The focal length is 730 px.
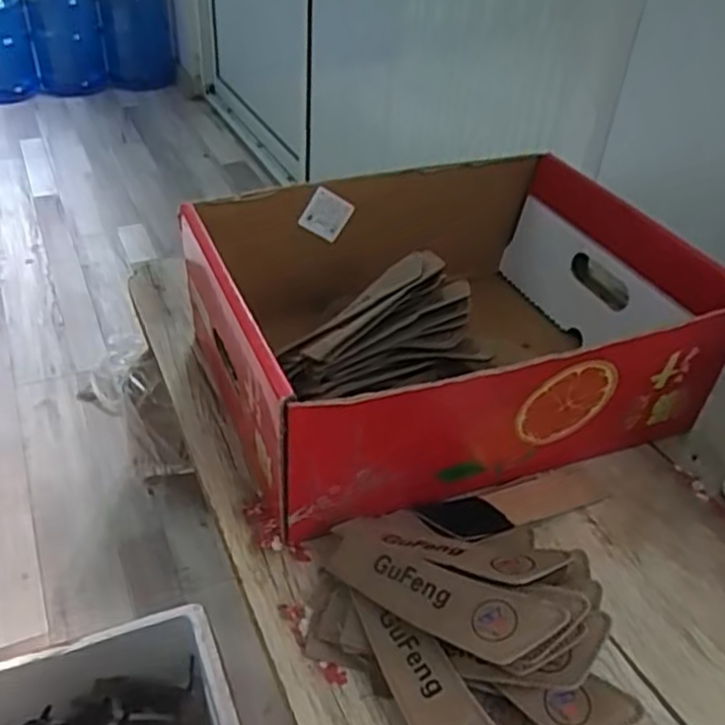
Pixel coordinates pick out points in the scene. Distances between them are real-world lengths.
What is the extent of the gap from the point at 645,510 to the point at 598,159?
0.589 m

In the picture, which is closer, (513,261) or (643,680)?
(643,680)

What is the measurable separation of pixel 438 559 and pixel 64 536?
98.9 cm

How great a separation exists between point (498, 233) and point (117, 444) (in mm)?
898

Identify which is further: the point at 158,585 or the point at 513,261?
the point at 158,585

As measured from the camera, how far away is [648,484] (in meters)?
0.617

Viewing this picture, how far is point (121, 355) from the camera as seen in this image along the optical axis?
171.8cm

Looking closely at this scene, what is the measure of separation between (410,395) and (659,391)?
24.6cm

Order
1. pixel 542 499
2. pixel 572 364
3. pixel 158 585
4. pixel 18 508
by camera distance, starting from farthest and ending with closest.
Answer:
pixel 18 508 → pixel 158 585 → pixel 542 499 → pixel 572 364

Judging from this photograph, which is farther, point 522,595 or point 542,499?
point 542,499

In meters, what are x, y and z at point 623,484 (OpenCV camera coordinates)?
(0.213, 0.100, 0.614)

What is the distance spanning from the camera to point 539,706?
1.381 feet

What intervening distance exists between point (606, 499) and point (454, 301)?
0.665 feet

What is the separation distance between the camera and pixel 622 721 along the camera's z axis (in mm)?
418

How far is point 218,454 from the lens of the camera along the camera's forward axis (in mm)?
613

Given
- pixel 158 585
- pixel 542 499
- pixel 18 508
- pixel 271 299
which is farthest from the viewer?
pixel 18 508

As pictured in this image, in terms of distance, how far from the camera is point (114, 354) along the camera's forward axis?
1.727m

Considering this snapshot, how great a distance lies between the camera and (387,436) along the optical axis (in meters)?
0.497

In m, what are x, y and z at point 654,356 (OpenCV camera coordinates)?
(0.217, -0.004, 0.565)

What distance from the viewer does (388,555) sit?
0.482 m

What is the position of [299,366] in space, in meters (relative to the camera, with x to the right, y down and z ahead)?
(-0.053, 0.004, 0.617)

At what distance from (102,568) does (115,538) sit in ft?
0.253

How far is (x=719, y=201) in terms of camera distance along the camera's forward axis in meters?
0.832
